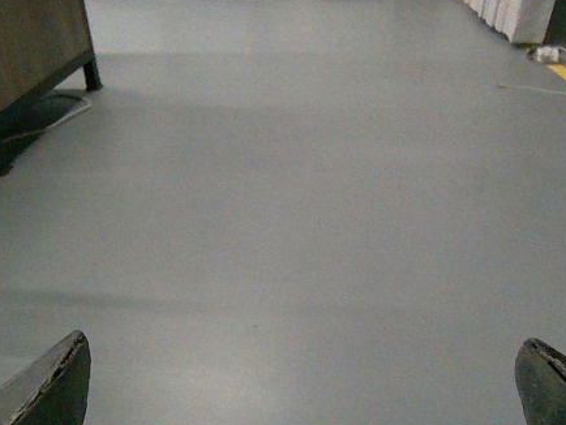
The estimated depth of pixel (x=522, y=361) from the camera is 10 cm.
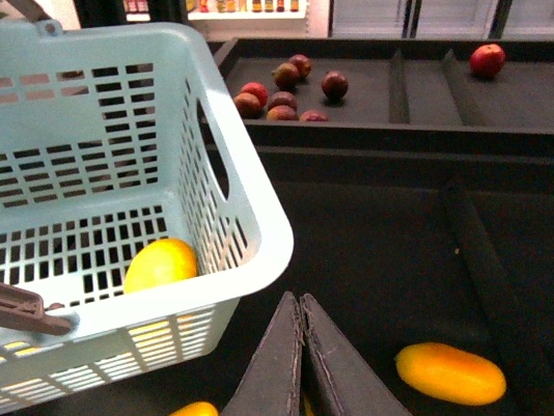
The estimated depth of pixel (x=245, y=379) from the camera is 7 cm.
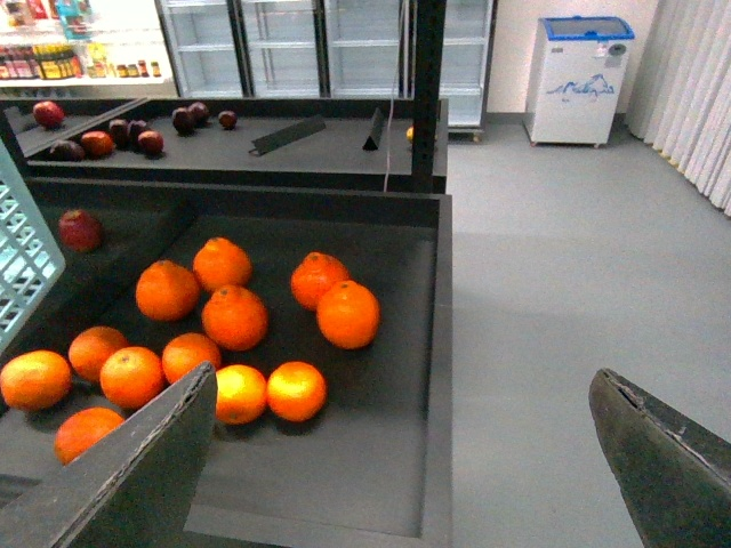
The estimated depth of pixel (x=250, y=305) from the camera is 66 cm.
